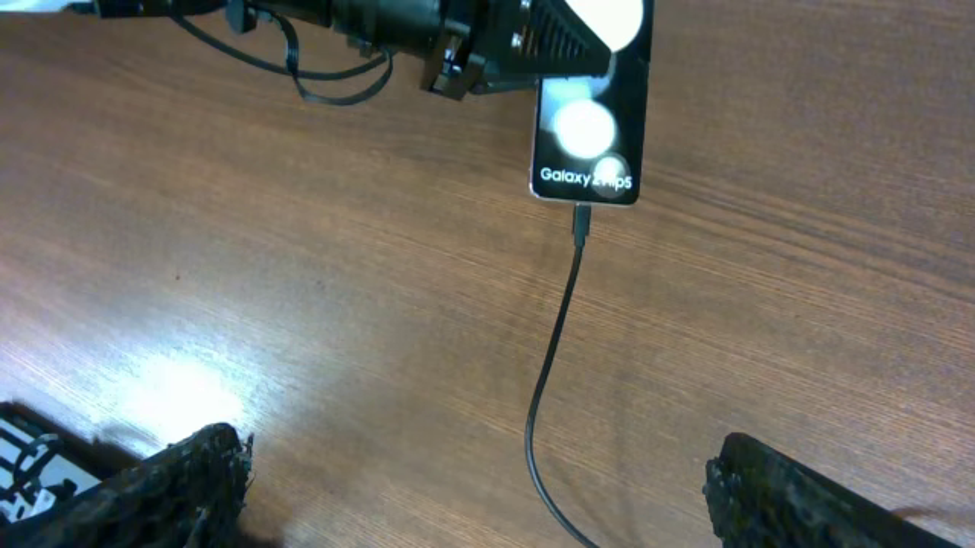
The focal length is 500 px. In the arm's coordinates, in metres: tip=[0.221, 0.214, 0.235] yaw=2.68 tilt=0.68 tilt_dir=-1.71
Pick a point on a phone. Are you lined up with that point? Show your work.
Phone: at (590, 111)
Spot straight below the gripper: (577, 401)
Offset right in the picture ~ 0.018 m
Offset up in the picture ~ 0.170 m
Picture right, in the arm's axes = (cos(yaw), sin(yaw)) = (cos(2.68), sin(2.68)) = (-0.895, 0.445)
Picture up, in the arm's axes = (-sin(yaw), cos(yaw)) = (-0.445, -0.895)
Move = offset right * picture right + offset up * picture up = 0.018 * (-0.895, 0.445) + 0.170 * (-0.445, -0.895) = (-0.092, -0.144) m
Goal = tip + move = (0.221, 0.214) + (-0.092, -0.144) = (0.129, 0.070) m
Length of the move = sqrt((-0.092)**2 + (-0.144)**2) = 0.171 m
Lined up (within 0.02 m)? 0.171 >= 0.02, so no
